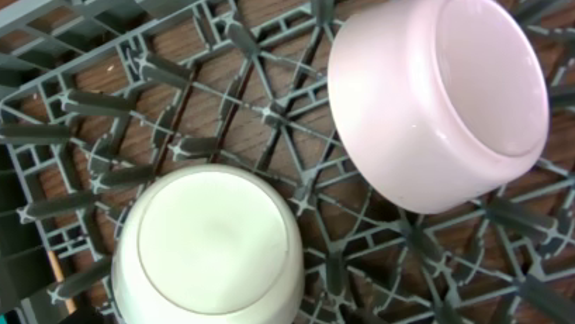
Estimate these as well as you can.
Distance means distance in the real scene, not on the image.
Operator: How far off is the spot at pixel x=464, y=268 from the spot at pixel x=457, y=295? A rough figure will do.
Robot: Around 0.02 m.
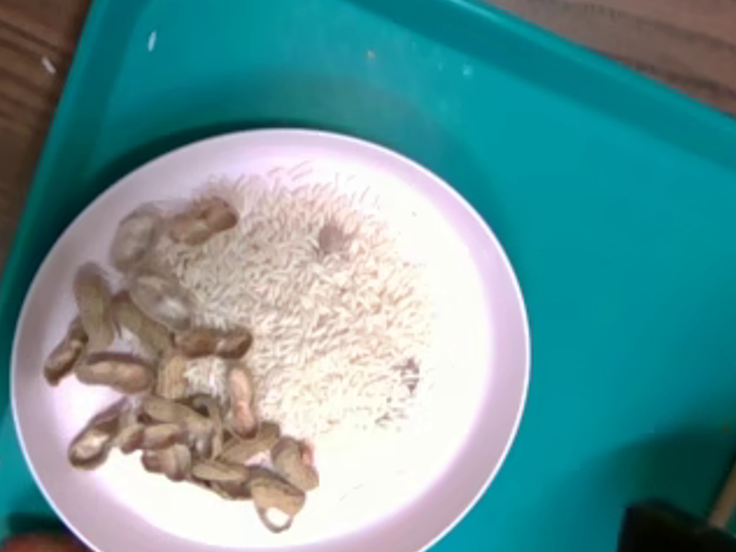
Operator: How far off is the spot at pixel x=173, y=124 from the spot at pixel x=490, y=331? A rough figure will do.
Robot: Around 0.14 m.
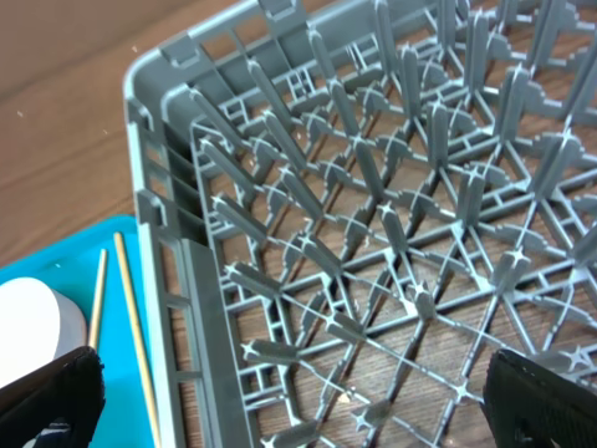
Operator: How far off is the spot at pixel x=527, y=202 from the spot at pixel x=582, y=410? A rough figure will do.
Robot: Around 0.26 m.
